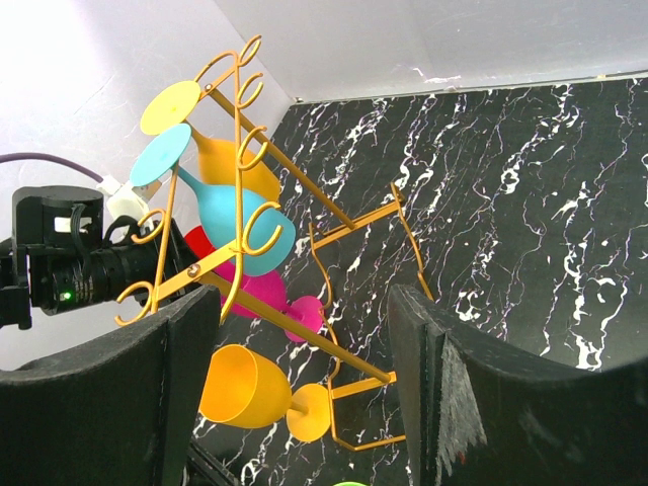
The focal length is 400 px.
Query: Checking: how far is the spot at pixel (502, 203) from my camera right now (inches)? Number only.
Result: 21.2
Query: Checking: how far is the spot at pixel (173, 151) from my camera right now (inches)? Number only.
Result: 14.0
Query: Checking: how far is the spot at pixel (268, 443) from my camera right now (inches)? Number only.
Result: 21.3
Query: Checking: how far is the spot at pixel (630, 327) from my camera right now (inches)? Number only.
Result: 15.6
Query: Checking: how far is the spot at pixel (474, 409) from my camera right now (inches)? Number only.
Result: 2.8
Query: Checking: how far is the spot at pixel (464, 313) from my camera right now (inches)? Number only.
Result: 19.3
